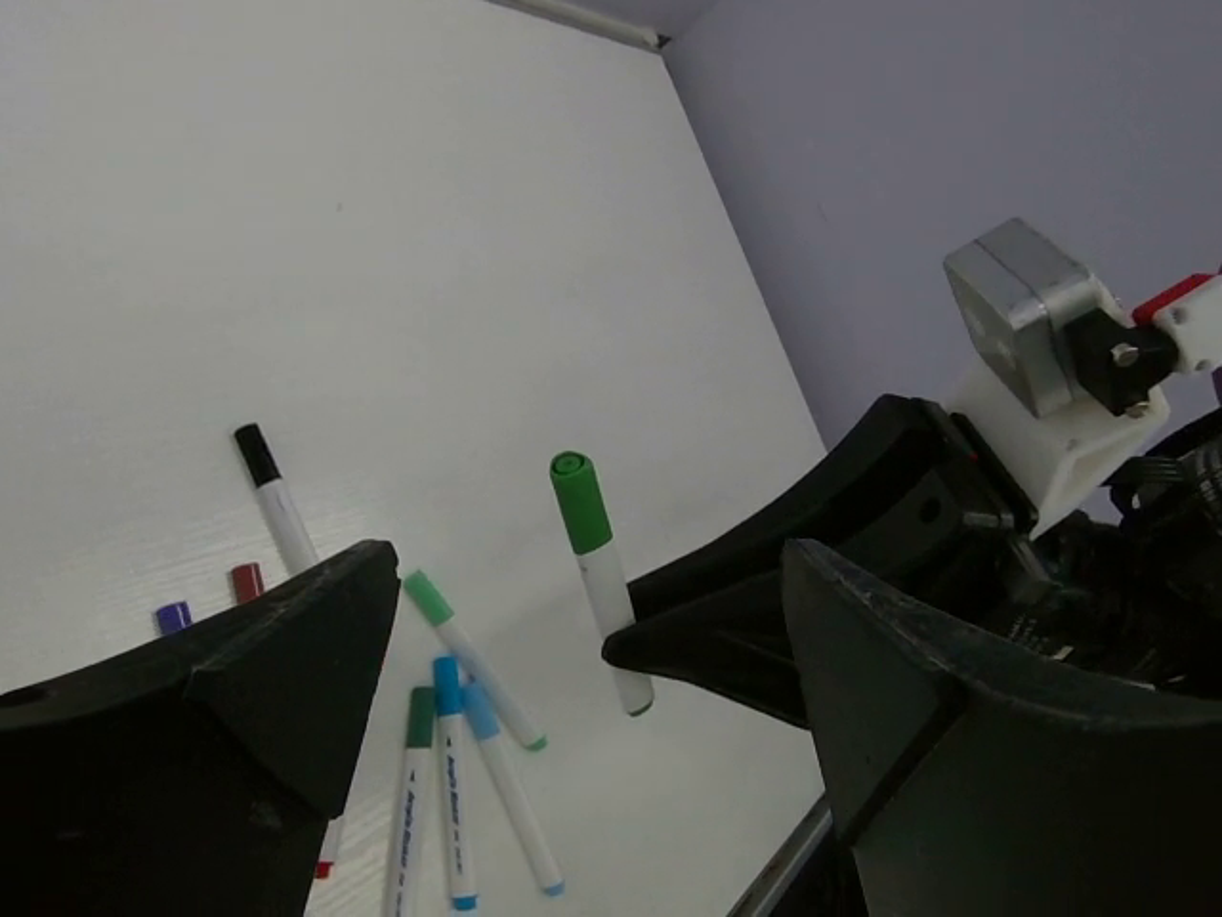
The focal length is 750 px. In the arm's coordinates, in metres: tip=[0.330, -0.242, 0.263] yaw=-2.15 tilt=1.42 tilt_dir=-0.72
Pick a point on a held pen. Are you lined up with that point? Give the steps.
Held pen: at (611, 602)
Spot straight below the gripper: (206, 712)
Error right in the image ≈ 0.060 m
Error up in the image ≈ 0.016 m
Image right, in the arm's axes = (cos(yaw), sin(yaw)) = (cos(-2.15), sin(-2.15)) = (-0.547, -0.837)
Image up, in the arm's axes = (-sin(yaw), cos(yaw)) = (0.837, -0.547)
Move = error right · image right + error up · image up = 0.060 · (-0.547, -0.837) + 0.016 · (0.837, -0.547) = (-0.019, -0.059) m
Target = tip + move = (0.330, -0.242) + (-0.019, -0.059) = (0.311, -0.301) m
Length of the move = √((-0.019)² + (-0.059)²) = 0.062 m
Lined up (within 0.02 m)? 0.062 ≥ 0.02, so no
